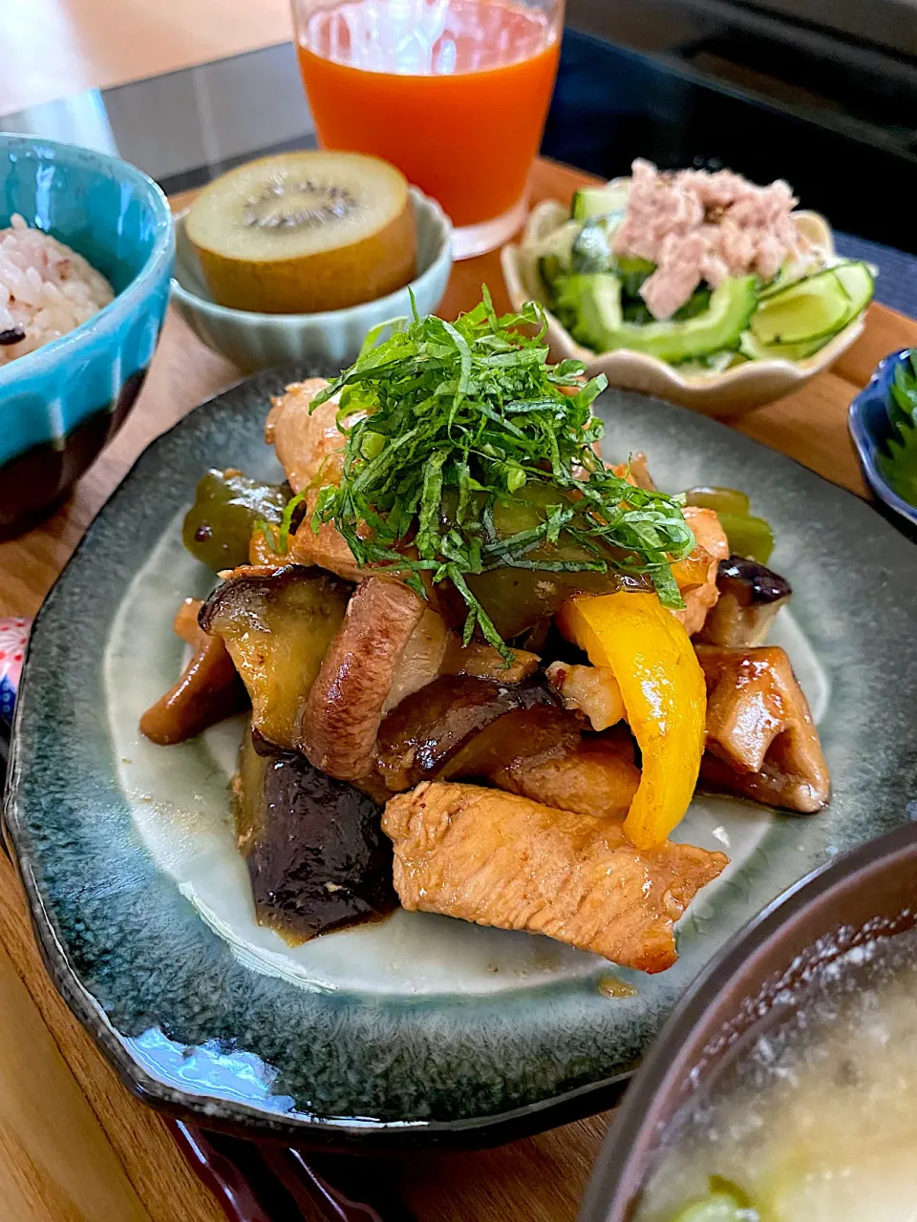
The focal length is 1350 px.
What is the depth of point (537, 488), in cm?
29.8
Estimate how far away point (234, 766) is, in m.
0.323
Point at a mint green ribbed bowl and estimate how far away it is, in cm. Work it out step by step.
Position in the image: (312, 328)
Edge pixels: (195, 331), (449, 273)
Size in pixels = sqrt((449 - 195)^2 + (331 - 273)^2) = 261 px
Real size ≈ 8.1 cm
Distance = focal length * real size / size in pixels = 1350 * 8.1 / 261 = 41.9 cm
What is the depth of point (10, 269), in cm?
37.3
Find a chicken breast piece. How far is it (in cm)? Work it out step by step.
Position in the image: (542, 873)
Edge pixels: (383, 829), (684, 909)
Size in pixels = sqrt((684 - 383)^2 + (909 - 829)^2) = 311 px
Real size ≈ 6.6 cm
Distance = focal length * real size / size in pixels = 1350 * 6.6 / 311 = 28.6 cm
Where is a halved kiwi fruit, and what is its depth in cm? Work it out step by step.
Position in the image: (305, 232)
Edge pixels: (190, 240), (413, 225)
Size in pixels = sqrt((413 - 190)^2 + (240 - 225)^2) = 224 px
Real size ≈ 7.1 cm
Distance = focal length * real size / size in pixels = 1350 * 7.1 / 224 = 42.8 cm
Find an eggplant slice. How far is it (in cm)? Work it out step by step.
Position in the image: (310, 847)
Edge pixels: (247, 734), (354, 923)
Size in pixels = sqrt((354 - 247)^2 + (923 - 734)^2) = 217 px
Real size ≈ 4.8 cm
Distance = focal length * real size / size in pixels = 1350 * 4.8 / 217 = 29.9 cm
